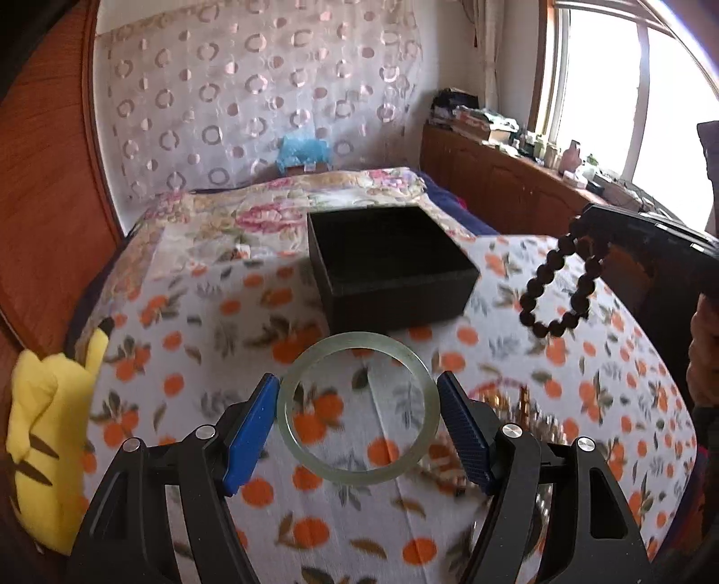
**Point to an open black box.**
column 391, row 270

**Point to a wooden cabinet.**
column 503, row 184

